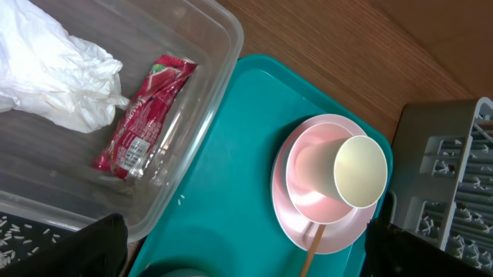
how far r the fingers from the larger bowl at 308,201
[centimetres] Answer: Close to 25.5 cm.
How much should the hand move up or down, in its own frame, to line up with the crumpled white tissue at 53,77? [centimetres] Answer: The up/down offset of the crumpled white tissue at 53,77 from the tool axis, in the gripper frame, is 2.9 cm up.
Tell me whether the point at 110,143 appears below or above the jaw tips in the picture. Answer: The point at 110,143 appears above the jaw tips in the picture.
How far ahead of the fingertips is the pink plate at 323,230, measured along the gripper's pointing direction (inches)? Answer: Still 6.6 in.
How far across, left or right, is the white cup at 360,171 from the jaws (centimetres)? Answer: Roughly 11.9 cm to the right for the white cup at 360,171.
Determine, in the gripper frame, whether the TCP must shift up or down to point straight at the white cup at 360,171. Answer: In the end effector's frame, pointing straight at the white cup at 360,171 requires the gripper to move down.
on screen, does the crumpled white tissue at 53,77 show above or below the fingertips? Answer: In the picture, the crumpled white tissue at 53,77 is above the fingertips.
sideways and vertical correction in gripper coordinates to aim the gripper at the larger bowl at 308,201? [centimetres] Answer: In the gripper's own frame, pointing the fingers straight at the larger bowl at 308,201 calls for a shift of 8.1 cm to the right and 14.8 cm down.
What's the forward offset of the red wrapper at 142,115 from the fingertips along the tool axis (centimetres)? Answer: About 15.6 cm along the axis.
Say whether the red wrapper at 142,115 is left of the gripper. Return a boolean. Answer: true
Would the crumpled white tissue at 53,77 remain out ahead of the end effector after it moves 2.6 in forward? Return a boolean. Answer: true
